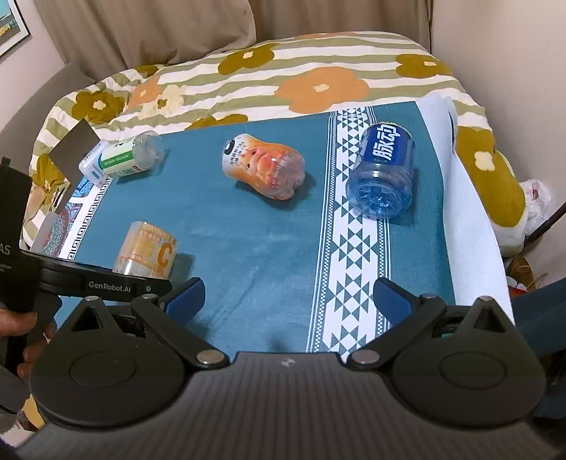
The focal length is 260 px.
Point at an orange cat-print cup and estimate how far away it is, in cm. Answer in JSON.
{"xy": [264, 166], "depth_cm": 26.4}
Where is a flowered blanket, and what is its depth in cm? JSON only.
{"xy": [318, 71], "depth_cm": 80.5}
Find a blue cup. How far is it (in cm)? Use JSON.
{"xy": [384, 170], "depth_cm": 22.2}
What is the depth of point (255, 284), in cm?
25.4
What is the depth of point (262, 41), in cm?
116.0
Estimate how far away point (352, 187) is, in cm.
24.4
